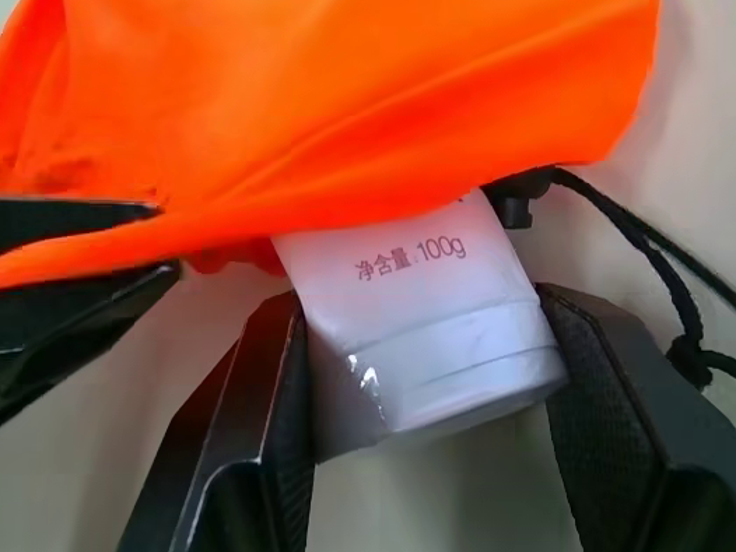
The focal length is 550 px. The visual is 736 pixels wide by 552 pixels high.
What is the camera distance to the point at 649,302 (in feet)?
0.295

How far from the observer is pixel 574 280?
0.307ft

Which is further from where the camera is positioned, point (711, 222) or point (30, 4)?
point (30, 4)

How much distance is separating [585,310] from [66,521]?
98 mm

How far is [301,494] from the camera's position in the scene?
0.235 ft

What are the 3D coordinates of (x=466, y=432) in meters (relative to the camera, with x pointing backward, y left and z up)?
(-0.088, -0.016, -0.025)

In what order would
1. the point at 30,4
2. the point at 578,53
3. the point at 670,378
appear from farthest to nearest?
the point at 30,4 → the point at 578,53 → the point at 670,378

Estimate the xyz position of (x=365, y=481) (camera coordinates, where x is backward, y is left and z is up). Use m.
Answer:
(-0.089, 0.000, -0.033)

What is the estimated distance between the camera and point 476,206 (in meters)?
0.088

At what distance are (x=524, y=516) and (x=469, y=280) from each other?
37 mm

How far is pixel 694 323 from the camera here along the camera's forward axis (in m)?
0.087

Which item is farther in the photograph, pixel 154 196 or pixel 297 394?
pixel 154 196

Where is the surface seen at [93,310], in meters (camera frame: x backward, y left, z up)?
(-0.076, 0.038, -0.005)

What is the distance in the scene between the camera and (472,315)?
78 mm

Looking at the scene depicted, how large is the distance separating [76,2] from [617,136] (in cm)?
13.2

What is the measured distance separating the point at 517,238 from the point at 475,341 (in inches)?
1.12

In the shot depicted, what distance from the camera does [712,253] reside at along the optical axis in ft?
0.297

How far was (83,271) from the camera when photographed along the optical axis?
0.077 metres

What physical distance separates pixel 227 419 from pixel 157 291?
0.029 meters

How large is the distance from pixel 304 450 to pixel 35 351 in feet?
0.122

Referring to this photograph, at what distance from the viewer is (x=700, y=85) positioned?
0.102 m

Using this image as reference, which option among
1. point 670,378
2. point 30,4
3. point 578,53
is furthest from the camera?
point 30,4
